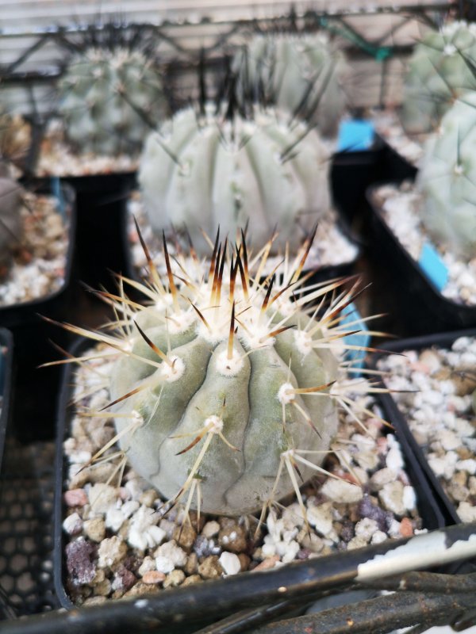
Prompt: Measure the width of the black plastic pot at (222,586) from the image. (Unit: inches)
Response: 3.1 inches

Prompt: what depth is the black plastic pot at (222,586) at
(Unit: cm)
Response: 18.7 centimetres

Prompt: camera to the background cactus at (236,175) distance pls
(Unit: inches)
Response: 12.9 inches

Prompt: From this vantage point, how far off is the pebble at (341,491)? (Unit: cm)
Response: 26.6 centimetres

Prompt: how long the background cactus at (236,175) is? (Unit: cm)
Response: 6.9 centimetres

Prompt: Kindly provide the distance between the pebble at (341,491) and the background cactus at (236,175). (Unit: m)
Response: 0.121 metres

